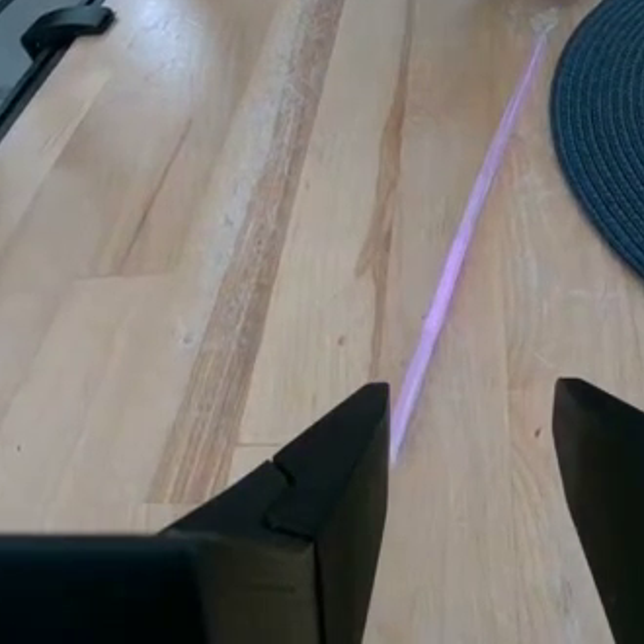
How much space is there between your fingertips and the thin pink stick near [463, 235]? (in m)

0.167m

